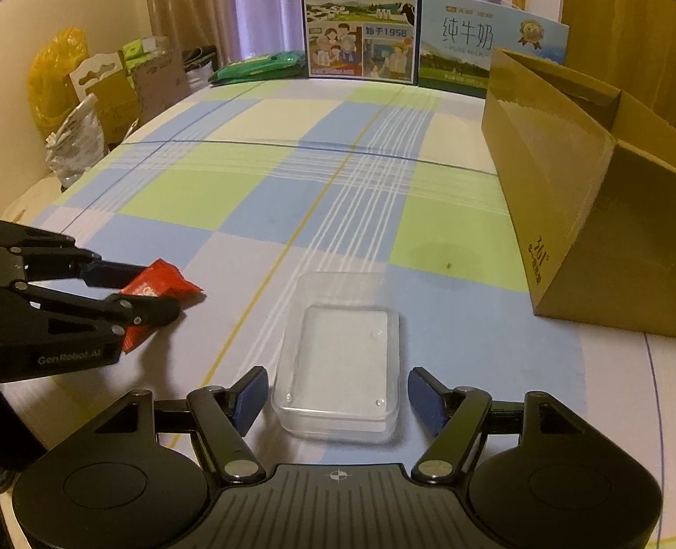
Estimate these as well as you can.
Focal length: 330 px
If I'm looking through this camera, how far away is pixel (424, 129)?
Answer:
Approximately 40.4 cm
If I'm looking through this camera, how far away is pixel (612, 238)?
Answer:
Approximately 13.7 cm
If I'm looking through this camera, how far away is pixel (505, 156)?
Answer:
Approximately 29.2 cm
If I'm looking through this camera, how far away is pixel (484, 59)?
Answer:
Approximately 46.7 cm
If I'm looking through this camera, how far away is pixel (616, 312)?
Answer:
Approximately 17.1 cm
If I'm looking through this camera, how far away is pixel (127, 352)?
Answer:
Approximately 18.3 cm
